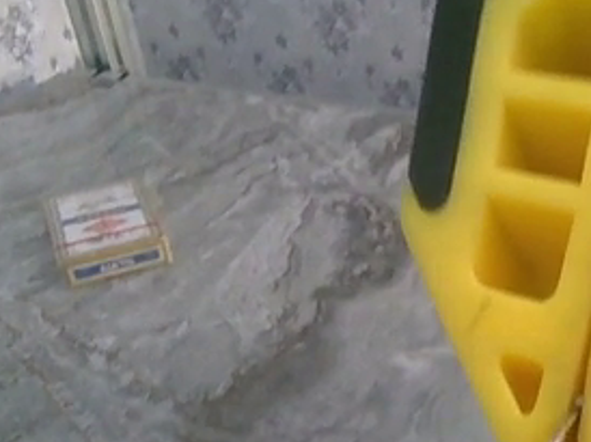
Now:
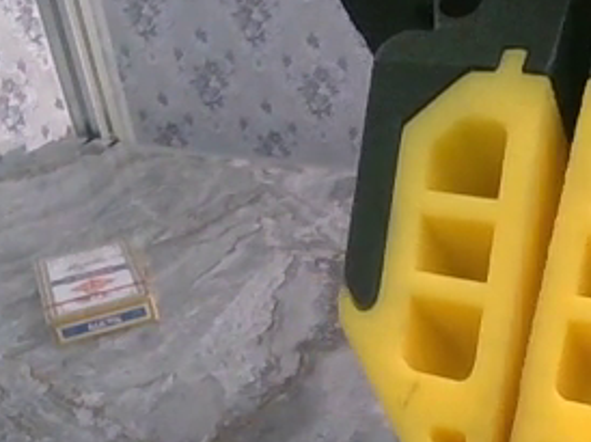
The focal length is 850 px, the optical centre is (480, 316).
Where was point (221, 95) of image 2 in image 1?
[234, 28]
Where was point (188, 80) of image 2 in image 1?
[200, 12]
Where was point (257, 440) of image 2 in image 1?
[274, 390]
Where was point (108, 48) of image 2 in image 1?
out of view
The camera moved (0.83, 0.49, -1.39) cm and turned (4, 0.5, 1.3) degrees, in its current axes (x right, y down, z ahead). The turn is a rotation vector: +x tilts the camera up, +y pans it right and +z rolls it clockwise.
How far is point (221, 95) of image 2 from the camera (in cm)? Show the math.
Same point in image 1: (234, 28)
Lens distortion: small
Without the rotation = (234, 28) rotated by (-4, -0.5, -1.3) degrees = (225, 98)
Parallax in x = 225 - 221 = 4 px, too small to triangulate
Depth ≈ 81.6 cm
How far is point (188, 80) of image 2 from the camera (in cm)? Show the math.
Same point in image 1: (200, 12)
Lens distortion: small
Without the rotation = (200, 12) rotated by (-4, -0.5, -1.3) degrees = (192, 83)
Parallax in x = 192 - 188 = 4 px, too small to triangulate
Depth ≈ 81.9 cm
